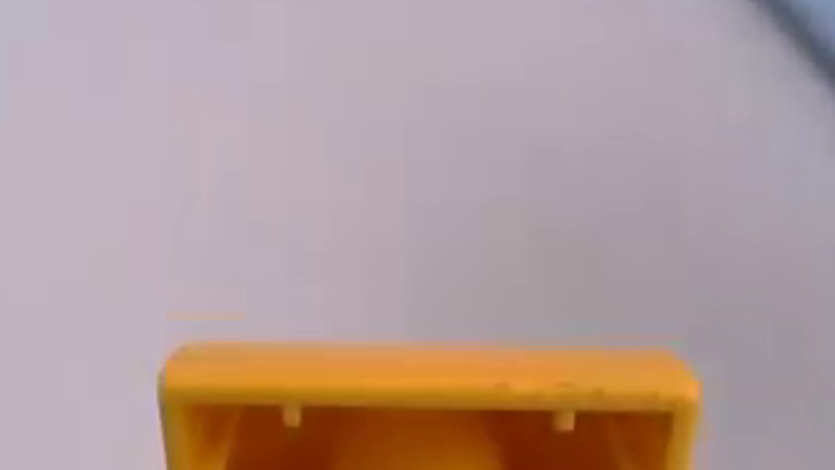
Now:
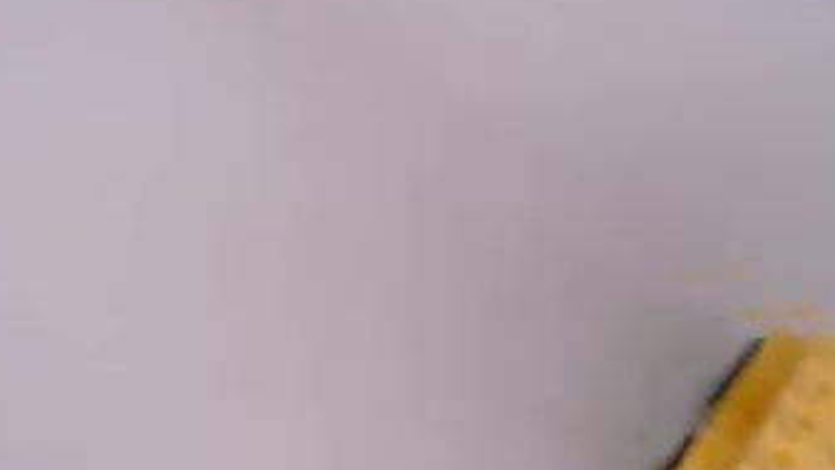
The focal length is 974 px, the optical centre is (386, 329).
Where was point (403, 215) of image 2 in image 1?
[272, 254]
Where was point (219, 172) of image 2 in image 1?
[89, 163]
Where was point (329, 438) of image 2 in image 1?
out of view
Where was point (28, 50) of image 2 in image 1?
out of view
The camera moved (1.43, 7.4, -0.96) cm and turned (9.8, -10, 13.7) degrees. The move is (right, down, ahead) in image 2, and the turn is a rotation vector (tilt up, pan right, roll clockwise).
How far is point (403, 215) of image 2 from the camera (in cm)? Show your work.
In image 1: (272, 254)
Lens distortion: small
With the camera's turn undone = (272, 254) rotated by (-9.8, 10, -13.7) degrees = (447, 429)
Disparity in y = 429 − 215 = 214 px
Pixels from centre = 429 − 329 = 100 px
Depth = (focal length × move down − pixels from centre × move ahead) ÷ disparity = (974 × 7.4 − 100 × (-0.96)) ÷ 214 = (7207.6 − (-96)) ÷ 214 = 7303.6 ÷ 214 = 34.1 cm
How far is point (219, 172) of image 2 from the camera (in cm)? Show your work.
In image 1: (89, 163)
Lens distortion: small
With the camera's turn undone = (89, 163) rotated by (-9.8, 10, -13.7) degrees = (258, 385)
Disparity in y = 385 − 172 = 213 px
Pixels from centre = 385 − 329 = 56 px
Depth = (focal length × move down − pixels from centre × move ahead) ÷ disparity = (974 × 7.4 − 56 × (-0.96)) ÷ 213 = (7207.6 − (-53.76)) ÷ 213 = 7261.36 ÷ 213 = 34.1 cm
